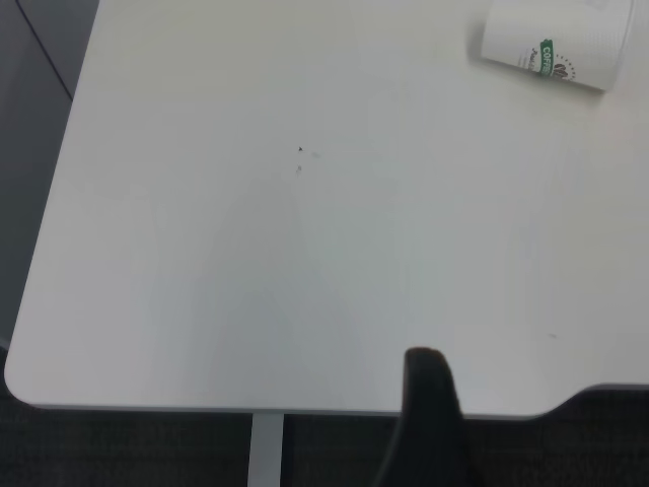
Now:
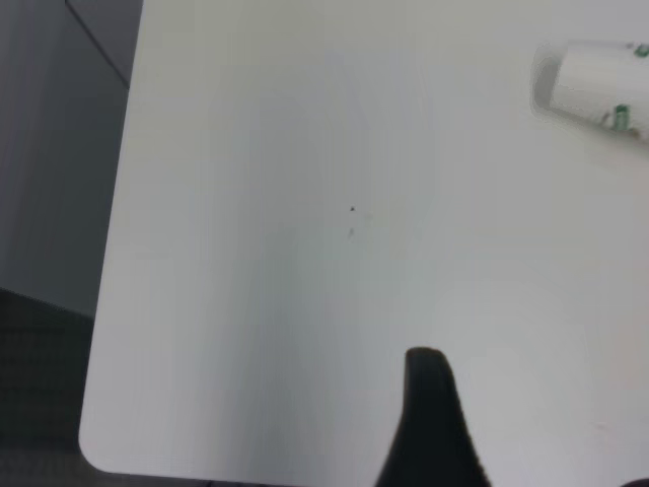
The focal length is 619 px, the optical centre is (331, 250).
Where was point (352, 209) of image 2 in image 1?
[300, 149]
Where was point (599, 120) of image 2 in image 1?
[528, 62]
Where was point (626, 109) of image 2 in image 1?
[550, 43]
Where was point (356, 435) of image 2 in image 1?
[307, 351]
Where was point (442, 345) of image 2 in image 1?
[393, 263]
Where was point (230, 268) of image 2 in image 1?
[179, 201]
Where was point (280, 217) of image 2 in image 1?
[230, 156]
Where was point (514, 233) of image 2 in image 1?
[457, 163]
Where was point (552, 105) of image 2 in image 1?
[483, 55]
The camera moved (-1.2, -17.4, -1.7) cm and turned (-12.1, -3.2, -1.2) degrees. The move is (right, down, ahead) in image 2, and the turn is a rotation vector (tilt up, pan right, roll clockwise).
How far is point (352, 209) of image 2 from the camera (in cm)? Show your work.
Same point in image 1: (300, 149)
Lens distortion: small
Without the rotation = (300, 149) rotated by (12.1, 3.2, 1.2) degrees = (338, 8)
Disparity in y = 8 − 209 = -201 px
Pixels from centre = 8 − 250 = -242 px
Depth = (focal length × move down − pixels from centre × move ahead) ÷ disparity = (619 × (-17.4) − (-242) × (-1.7)) ÷ (-201) = (-10770.6 − 411.4) ÷ (-201) = -11182 ÷ (-201) = 55.6 cm
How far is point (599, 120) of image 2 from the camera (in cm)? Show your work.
Same point in image 1: (528, 62)
Lens distortion: small
Without the rotation = (528, 62) rotated by (12.1, 3.2, 1.2) degrees = (594, -94)
Disparity in y = -94 − 120 = -214 px
Pixels from centre = -94 − 250 = -344 px
Depth = (focal length × move down − pixels from centre × move ahead) ÷ disparity = (619 × (-17.4) − (-344) × (-1.7)) ÷ (-214) = (-10770.6 − 584.8) ÷ (-214) = -11355.4 ÷ (-214) = 53.1 cm
